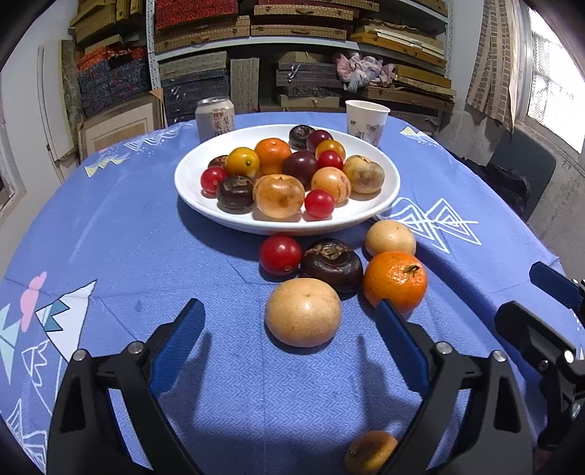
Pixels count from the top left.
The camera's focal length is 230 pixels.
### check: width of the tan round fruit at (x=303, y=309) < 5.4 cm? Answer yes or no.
yes

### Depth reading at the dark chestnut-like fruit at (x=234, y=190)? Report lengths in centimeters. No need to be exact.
about 20 cm

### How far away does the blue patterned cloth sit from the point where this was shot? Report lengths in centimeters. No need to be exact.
about 18 cm

